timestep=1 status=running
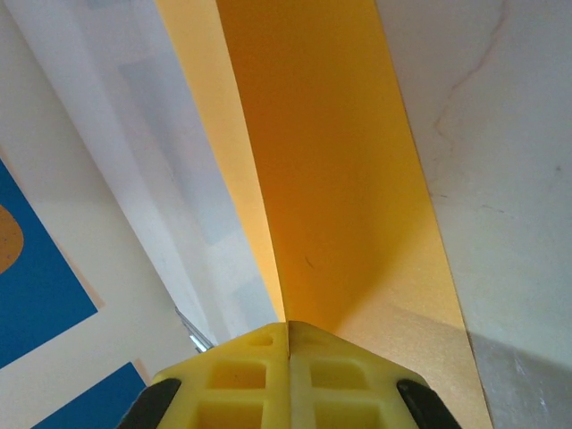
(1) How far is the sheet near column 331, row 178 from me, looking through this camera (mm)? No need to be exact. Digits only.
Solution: 92
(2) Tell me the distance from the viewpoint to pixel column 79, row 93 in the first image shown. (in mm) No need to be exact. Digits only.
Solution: 406
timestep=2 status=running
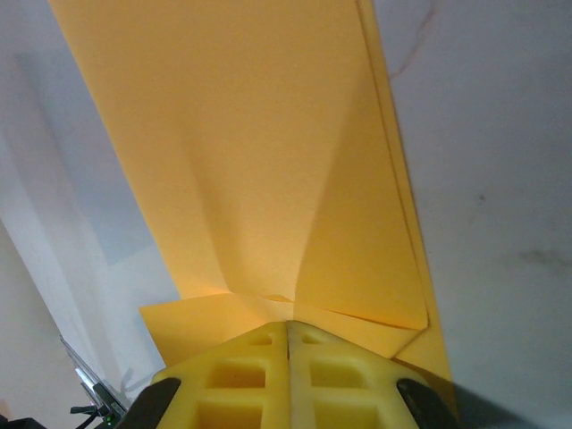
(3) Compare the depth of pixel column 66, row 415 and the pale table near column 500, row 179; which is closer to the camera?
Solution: pale table near column 500, row 179
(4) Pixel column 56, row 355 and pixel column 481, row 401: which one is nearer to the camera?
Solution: pixel column 481, row 401
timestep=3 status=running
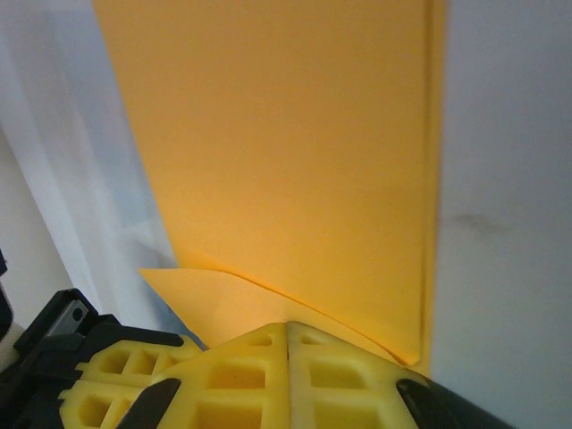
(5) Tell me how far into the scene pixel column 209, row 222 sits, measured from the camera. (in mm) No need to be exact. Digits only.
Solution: 106
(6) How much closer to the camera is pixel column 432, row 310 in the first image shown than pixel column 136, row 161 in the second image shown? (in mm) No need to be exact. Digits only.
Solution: 26
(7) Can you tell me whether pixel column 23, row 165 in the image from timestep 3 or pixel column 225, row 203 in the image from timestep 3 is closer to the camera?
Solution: pixel column 225, row 203 in the image from timestep 3
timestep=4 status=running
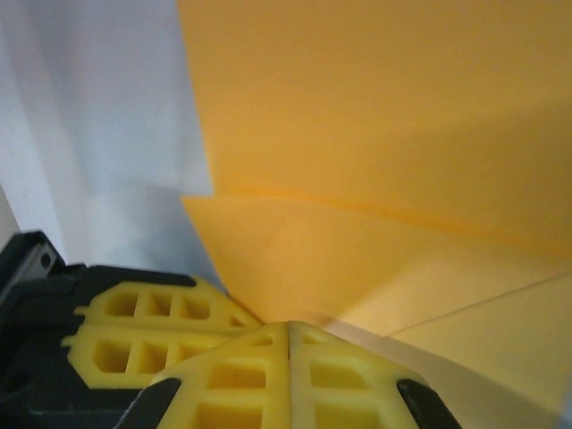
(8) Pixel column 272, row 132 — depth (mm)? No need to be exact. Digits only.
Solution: 94
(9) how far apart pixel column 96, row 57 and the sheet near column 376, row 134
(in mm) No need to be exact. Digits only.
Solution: 140
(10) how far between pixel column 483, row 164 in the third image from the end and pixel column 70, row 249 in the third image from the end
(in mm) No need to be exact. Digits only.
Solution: 292
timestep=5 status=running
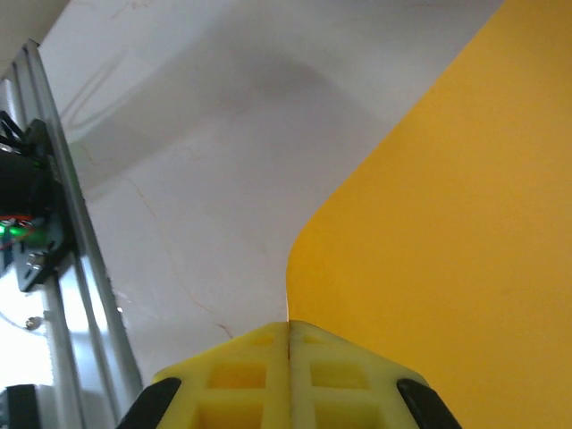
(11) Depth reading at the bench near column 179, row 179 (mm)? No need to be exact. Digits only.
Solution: 237
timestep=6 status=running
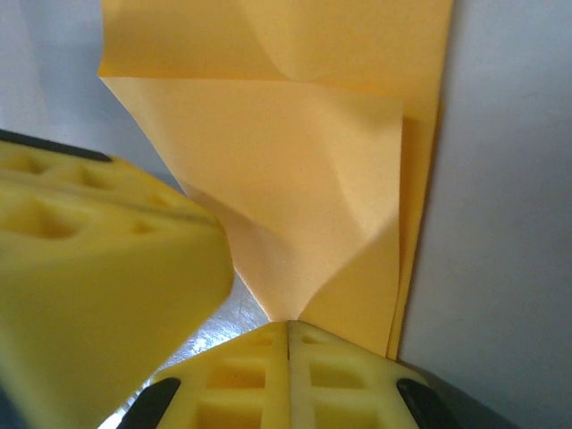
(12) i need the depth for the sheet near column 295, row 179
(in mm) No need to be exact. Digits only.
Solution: 73
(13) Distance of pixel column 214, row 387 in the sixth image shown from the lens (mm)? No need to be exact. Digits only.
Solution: 68
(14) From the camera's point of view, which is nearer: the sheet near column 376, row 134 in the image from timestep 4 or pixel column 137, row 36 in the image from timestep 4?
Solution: sheet near column 376, row 134 in the image from timestep 4
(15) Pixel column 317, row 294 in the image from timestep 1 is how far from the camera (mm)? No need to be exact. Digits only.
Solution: 106
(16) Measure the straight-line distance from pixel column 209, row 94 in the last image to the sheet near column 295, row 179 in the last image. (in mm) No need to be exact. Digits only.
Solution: 31
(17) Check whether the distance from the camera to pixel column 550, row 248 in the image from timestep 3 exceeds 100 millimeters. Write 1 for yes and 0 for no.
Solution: 0
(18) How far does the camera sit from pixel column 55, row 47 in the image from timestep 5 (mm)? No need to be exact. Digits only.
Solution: 448
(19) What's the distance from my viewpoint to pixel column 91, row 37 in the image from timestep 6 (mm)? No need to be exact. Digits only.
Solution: 120
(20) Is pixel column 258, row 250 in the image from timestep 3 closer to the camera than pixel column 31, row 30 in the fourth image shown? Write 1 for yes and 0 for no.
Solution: 1
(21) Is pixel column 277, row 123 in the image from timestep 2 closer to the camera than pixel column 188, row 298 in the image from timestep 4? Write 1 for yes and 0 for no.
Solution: 1
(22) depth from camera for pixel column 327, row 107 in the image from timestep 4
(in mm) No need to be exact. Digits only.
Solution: 79
